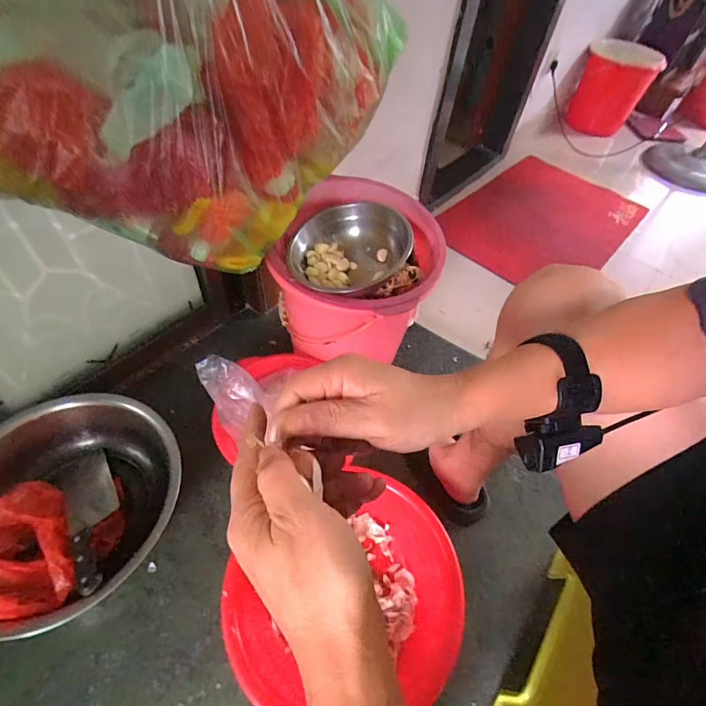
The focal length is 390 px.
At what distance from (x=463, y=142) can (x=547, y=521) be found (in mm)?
1953

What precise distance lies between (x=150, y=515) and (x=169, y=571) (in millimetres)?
100

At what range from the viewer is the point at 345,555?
0.197 meters

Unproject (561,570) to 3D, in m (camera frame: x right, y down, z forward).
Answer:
(0.368, 0.383, 0.696)

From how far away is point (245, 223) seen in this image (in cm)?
57.6

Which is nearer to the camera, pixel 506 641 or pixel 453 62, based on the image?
pixel 506 641

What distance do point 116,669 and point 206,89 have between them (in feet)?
2.666

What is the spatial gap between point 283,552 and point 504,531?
703 millimetres

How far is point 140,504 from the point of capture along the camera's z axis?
0.704 metres

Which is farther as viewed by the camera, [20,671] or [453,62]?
[453,62]

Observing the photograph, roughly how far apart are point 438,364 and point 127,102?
86.0cm

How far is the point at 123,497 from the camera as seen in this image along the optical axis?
700 mm

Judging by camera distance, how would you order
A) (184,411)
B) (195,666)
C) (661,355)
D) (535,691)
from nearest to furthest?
(661,355)
(535,691)
(195,666)
(184,411)

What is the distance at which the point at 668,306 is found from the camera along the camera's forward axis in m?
0.322

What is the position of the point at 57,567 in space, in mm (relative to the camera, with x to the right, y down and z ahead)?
(-443, 321, 592)

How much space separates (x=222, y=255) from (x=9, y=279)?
333 mm

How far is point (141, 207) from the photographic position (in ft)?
1.603

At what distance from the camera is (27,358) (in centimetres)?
70.8

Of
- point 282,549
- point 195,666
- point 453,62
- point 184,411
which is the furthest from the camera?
point 453,62

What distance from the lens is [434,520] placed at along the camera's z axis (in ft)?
2.220

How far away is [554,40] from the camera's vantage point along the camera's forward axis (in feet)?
6.825

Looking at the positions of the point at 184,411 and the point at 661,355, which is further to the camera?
the point at 184,411

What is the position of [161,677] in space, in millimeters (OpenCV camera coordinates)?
(-288, 488, 594)
